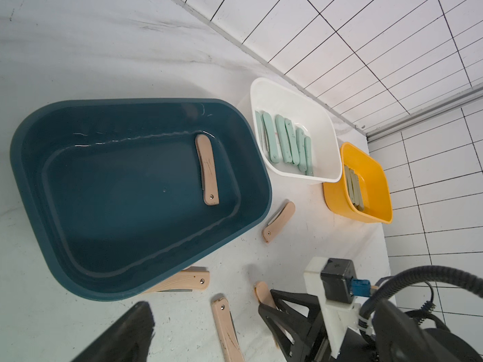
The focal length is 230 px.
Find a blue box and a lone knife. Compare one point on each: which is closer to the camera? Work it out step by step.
Blue box: at (25, 145), depth ≈ 17.1 cm
Lone knife: at (207, 169), depth ≈ 32.3 cm
Depths: 17.1 < 32.3
Closer: blue box
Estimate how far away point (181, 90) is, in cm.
34.6
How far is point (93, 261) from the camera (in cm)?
22.4
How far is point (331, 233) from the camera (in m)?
0.524
